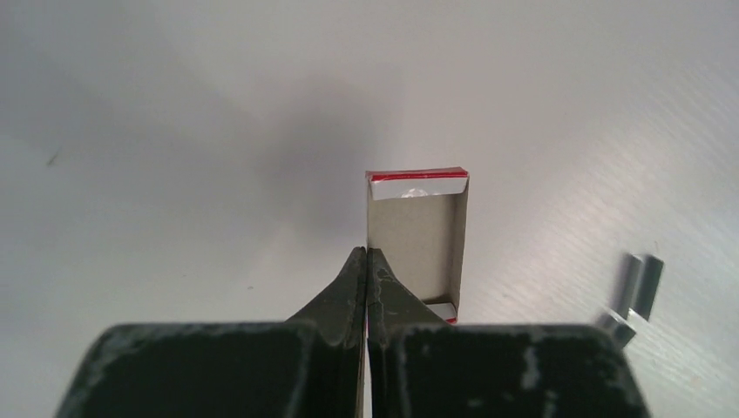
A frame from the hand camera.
So how far away from us is the white table near column 174, row 173 in this picture?
About 7.2 inches.
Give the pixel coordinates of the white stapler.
Not in frame.
Find a small open cardboard box and give the pixel.
column 416, row 239
